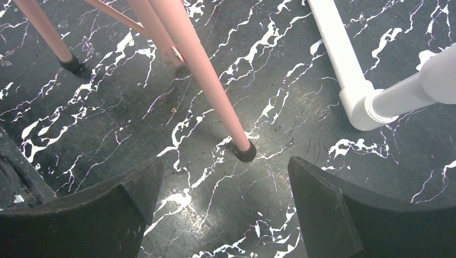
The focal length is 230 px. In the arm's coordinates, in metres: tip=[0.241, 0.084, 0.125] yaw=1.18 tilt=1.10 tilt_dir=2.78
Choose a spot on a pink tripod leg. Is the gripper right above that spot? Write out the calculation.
Pink tripod leg: at (183, 29)
Going straight down, the gripper lands at: (229, 171)
Offset right in the picture ≈ -0.018 m
Offset up in the picture ≈ 0.059 m
Picture right, in the arm's axes = (cos(yaw), sin(yaw)) = (cos(1.18), sin(1.18)) = (0.381, 0.925)
Picture up, in the arm's axes = (-sin(yaw), cos(yaw)) = (-0.925, 0.381)
Move = offset right · picture right + offset up · picture up = -0.018 · (0.381, 0.925) + 0.059 · (-0.925, 0.381) = (-0.061, 0.006) m
Goal = tip + move = (0.241, 0.084) + (-0.061, 0.006) = (0.180, 0.090) m
Distance to move = √((-0.061)² + 0.006²) = 0.061 m
Lined up (within 0.02 m)? 0.061 ≥ 0.02, so no
